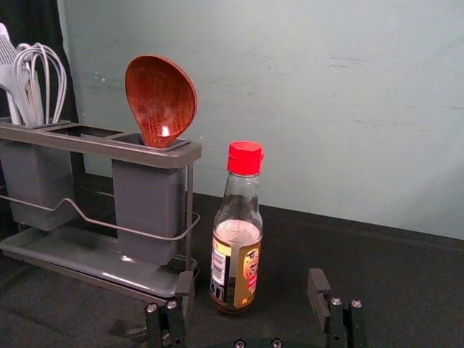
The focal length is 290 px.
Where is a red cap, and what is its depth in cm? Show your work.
Pixel: (245, 154)
Edge pixels: (228, 158), (262, 158)
Apparent size = 262 - 228 = 34 px
Physical size ~ 2.8 cm
Depth = focal length * physical size / apparent size = 290 * 2.8 / 34 = 23.9 cm
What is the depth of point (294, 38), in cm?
70.5
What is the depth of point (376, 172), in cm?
76.1
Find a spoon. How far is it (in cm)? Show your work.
Pixel: (160, 90)
Edge pixels: (145, 55), (177, 136)
Apparent size = sqrt((177 - 145)**2 + (136 - 55)**2) = 87 px
Physical size ~ 6.5 cm
Depth = focal length * physical size / apparent size = 290 * 6.5 / 87 = 21.7 cm
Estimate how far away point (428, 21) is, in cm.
63.0
